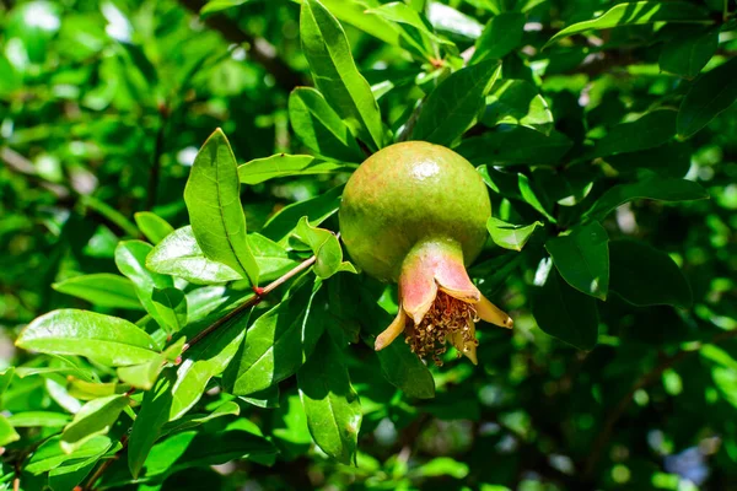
<question>From the camera, how far is the thin twig located at (251, 301)?
a. 32.8cm
b. 53.7cm</question>
<answer>a</answer>
<question>Camera-to-green leaf located at (219, 208) range?
a. 69.1cm
b. 20.4cm
c. 30.7cm
d. 46.0cm</question>
<answer>c</answer>
<question>Give me the direct distance from the green leaf located at (219, 208) to the unripe pomegranate located at (421, 242).
a. 12.8cm
b. 27.7cm
c. 5.9cm
d. 2.7cm</question>
<answer>c</answer>
<question>Are the camera and point (241, 340) separated by more than 14cm?
a. No
b. Yes</question>
<answer>b</answer>
<question>Report the depth value at the unripe pomegranate.
a. 60.4cm
b. 30.7cm</question>
<answer>b</answer>
